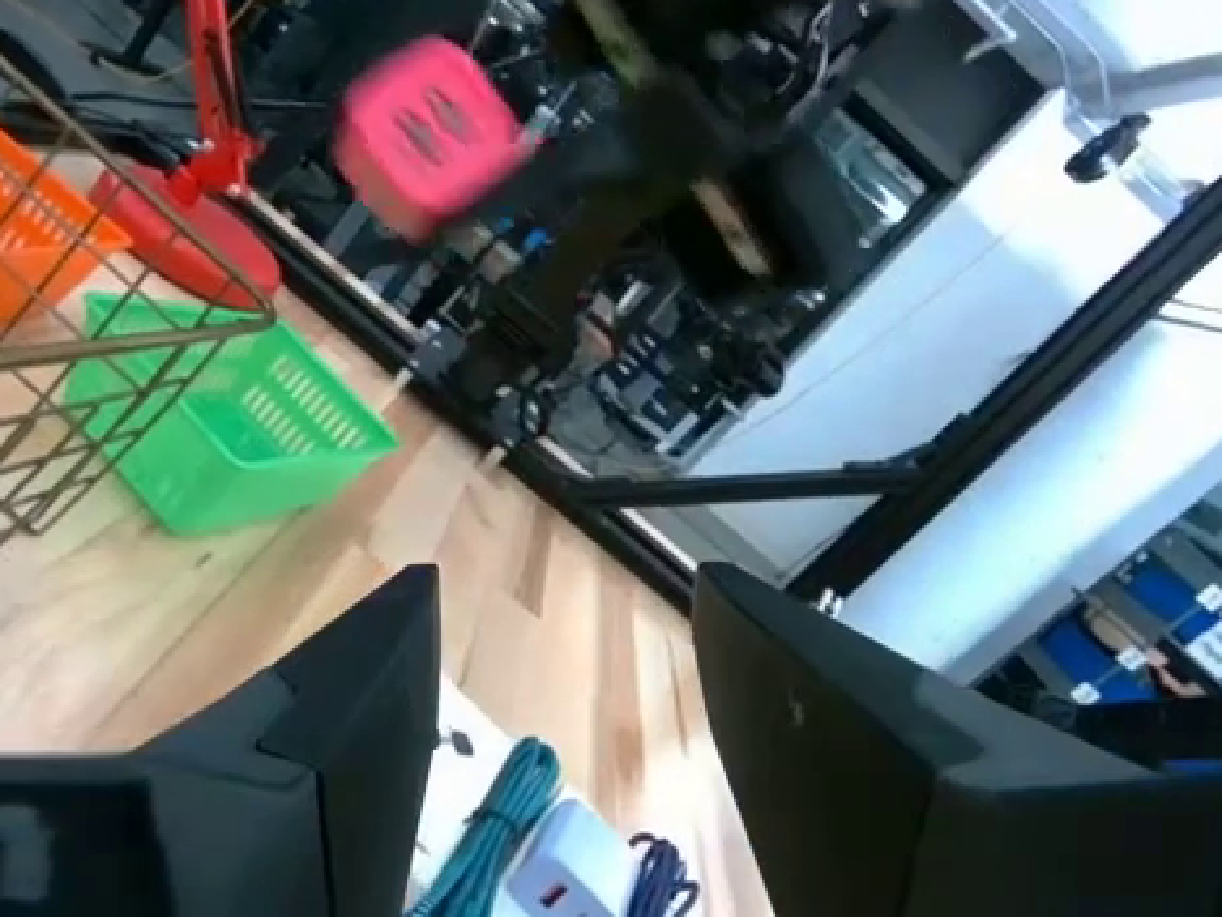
In reality, the pink cube is 4.1 cm wide.
